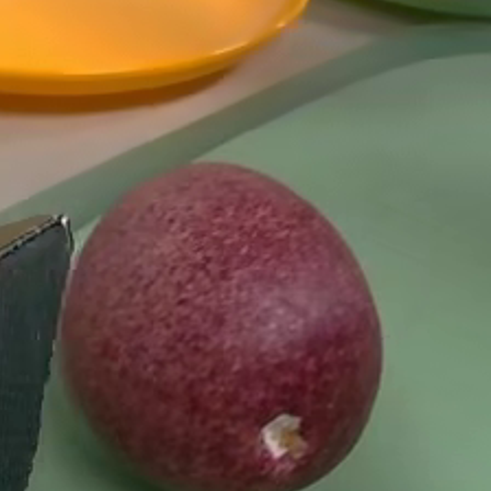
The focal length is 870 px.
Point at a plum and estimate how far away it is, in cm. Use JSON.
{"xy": [218, 332], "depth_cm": 14.0}
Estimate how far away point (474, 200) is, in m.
0.261
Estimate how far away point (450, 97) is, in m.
0.317
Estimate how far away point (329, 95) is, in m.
0.307
